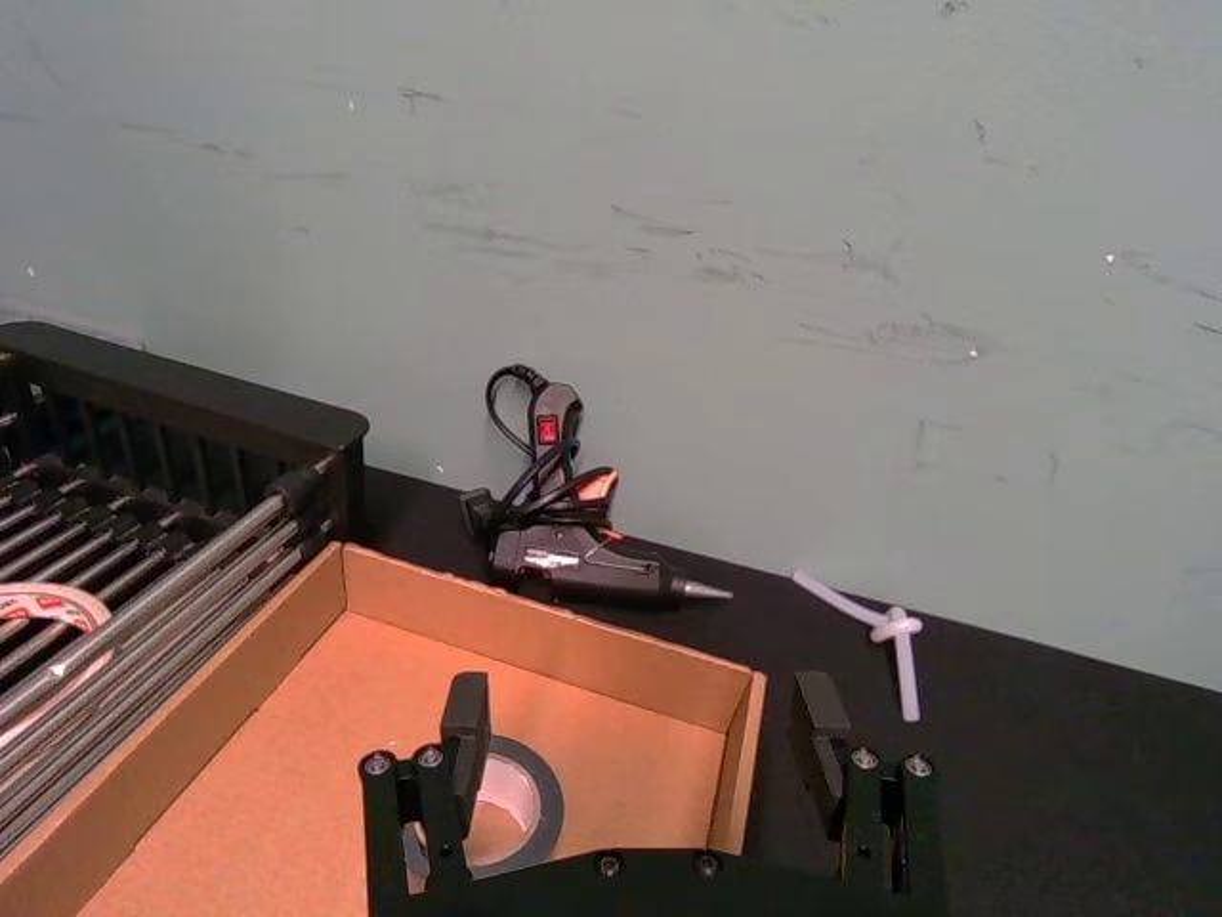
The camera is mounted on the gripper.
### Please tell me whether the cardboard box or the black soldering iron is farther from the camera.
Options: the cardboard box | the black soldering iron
the black soldering iron

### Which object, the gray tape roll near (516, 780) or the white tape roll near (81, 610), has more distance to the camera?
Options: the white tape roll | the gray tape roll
the white tape roll

